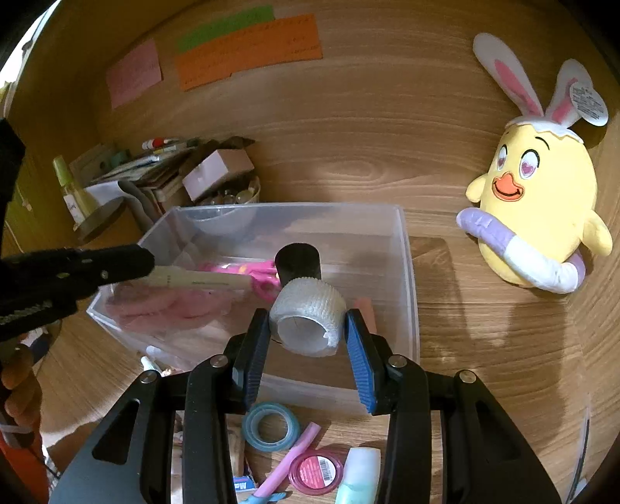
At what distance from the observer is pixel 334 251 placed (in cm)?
24.4

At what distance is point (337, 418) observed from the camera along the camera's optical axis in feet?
0.472

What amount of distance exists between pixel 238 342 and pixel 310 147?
10.49 inches

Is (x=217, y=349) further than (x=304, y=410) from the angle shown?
Yes

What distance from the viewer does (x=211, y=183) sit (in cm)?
26.7

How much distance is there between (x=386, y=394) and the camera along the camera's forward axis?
0.063 m

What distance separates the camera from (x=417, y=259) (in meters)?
0.247

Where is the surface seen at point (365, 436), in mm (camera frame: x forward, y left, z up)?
(130, -42, -125)

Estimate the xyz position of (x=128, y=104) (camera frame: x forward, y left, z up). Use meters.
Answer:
(0.265, 0.309, 0.269)

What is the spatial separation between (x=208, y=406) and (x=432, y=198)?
0.334 m

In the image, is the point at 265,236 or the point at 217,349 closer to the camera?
the point at 217,349

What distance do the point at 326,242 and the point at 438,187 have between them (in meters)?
0.181

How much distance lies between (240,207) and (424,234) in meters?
0.220

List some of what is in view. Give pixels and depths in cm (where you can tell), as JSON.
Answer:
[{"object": "clear plastic bin", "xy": [407, 271]}, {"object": "dark tube", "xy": [298, 261], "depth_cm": 13.5}, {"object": "pink tin", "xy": [316, 470]}, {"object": "yellow plush chick", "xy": [538, 202]}, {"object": "white gauze roll", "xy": [310, 314], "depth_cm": 10.2}, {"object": "pale slim tube", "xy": [202, 279], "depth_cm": 18.6}]

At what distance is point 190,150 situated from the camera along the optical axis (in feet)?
0.908

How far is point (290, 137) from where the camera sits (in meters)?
0.282

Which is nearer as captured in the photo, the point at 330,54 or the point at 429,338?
the point at 429,338

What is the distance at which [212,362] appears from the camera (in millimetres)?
74
